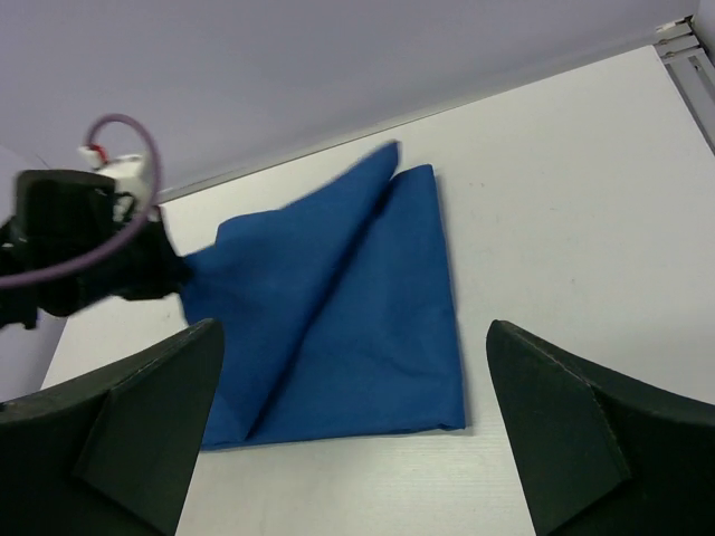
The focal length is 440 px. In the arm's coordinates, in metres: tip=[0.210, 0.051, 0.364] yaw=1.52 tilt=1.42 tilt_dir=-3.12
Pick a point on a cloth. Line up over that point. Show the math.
Cloth: pixel (326, 287)
Going straight down, the gripper lands at: (512, 455)
Gap right in the picture ≈ -0.190 m
Gap up in the picture ≈ 0.206 m
Picture right, in the arm's axes = (cos(yaw), sin(yaw)) = (cos(1.52), sin(1.52)) = (0.051, 0.999)
Picture up, in the arm's axes = (-sin(yaw), cos(yaw)) = (-0.999, 0.051)
Move = gap right × picture right + gap up × picture up = -0.190 × (0.051, 0.999) + 0.206 × (-0.999, 0.051) = (-0.215, -0.179) m
Target = tip + move = (0.210, 0.051) + (-0.215, -0.179) = (-0.005, -0.128) m
Length of the move = √((-0.215)² + (-0.179)²) = 0.280 m
Lined up already (within 0.02 m)? 0.280 ≥ 0.02, so no
